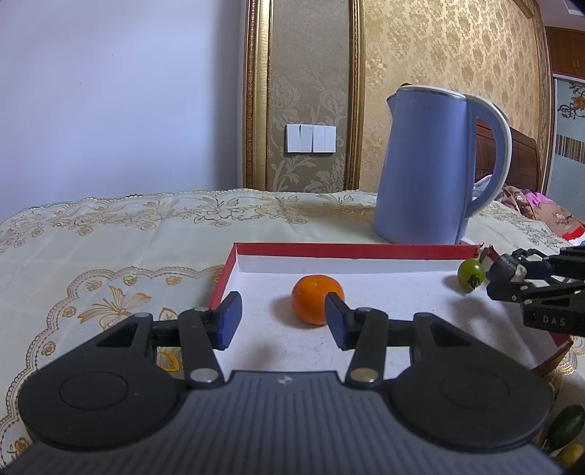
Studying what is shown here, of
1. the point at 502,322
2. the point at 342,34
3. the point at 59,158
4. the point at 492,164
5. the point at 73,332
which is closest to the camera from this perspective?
the point at 73,332

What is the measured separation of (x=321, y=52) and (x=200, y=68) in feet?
1.28

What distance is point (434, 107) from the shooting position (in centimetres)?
29.1

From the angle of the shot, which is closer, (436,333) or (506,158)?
(436,333)

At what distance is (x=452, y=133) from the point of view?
29.4 centimetres

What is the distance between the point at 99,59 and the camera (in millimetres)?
574

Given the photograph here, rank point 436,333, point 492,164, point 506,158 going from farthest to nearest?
1. point 492,164
2. point 506,158
3. point 436,333

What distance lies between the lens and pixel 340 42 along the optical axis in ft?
2.44

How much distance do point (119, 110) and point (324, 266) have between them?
788 mm

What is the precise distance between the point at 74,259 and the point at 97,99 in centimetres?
63.2

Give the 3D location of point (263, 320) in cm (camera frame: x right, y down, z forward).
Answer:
(-1.9, 7.7, 22.6)

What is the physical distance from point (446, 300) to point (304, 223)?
24.7 cm

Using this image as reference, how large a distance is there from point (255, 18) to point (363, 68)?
405 millimetres

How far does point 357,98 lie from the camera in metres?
0.82

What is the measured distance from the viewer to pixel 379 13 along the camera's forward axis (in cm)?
78.0

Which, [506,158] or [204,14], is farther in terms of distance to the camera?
[204,14]

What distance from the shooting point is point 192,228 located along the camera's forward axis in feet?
1.31

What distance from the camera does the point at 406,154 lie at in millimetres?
336

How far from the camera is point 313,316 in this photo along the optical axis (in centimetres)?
20.9

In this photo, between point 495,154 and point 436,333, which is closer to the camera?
point 436,333

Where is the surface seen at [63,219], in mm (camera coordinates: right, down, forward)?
(-440, -22, 409)

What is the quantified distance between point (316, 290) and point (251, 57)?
0.72m

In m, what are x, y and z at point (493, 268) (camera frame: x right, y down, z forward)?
(0.204, 0.037, 0.207)
